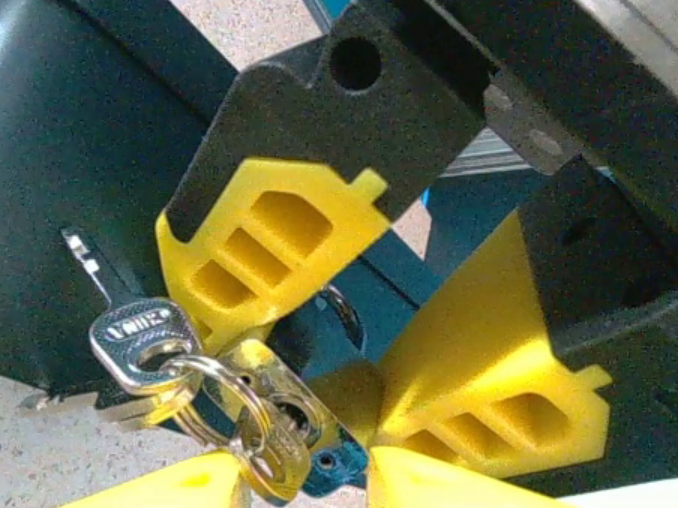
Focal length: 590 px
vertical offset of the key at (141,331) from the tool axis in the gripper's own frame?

up 1.9 centimetres

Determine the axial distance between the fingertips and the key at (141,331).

1.1 centimetres

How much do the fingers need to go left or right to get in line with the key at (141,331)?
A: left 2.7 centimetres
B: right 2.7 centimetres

A

